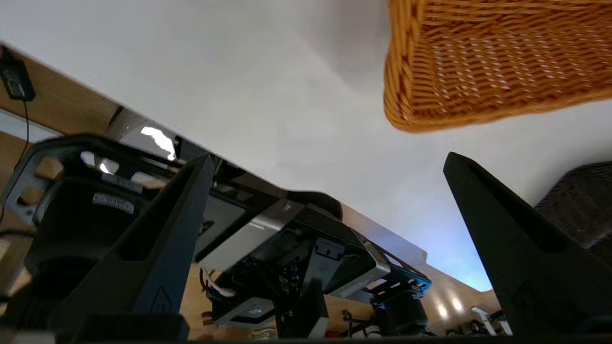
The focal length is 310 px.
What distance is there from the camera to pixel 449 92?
0.737 ft

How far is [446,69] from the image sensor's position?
0.234m

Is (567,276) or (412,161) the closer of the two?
(567,276)

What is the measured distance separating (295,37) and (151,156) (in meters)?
0.196

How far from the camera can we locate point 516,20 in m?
0.255

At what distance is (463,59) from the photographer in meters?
0.239

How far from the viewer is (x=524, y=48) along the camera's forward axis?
246 mm

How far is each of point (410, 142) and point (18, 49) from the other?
34.9 cm

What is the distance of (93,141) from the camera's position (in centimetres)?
28.6

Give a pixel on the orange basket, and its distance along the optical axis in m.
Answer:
[478,62], 0.239 m

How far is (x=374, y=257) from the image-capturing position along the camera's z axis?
24.03 inches

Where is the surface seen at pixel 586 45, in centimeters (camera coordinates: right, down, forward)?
(22.3, -10.6, 24.8)

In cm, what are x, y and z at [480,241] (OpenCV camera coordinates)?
(5.5, 2.1, 10.0)

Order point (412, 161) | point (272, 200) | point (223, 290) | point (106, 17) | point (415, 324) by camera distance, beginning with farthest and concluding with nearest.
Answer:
1. point (415, 324)
2. point (223, 290)
3. point (272, 200)
4. point (412, 161)
5. point (106, 17)

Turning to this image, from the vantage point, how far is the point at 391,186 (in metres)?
0.408

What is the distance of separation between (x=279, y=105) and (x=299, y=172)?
0.300 ft

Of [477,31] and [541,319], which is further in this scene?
[477,31]

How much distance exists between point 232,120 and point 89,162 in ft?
0.480
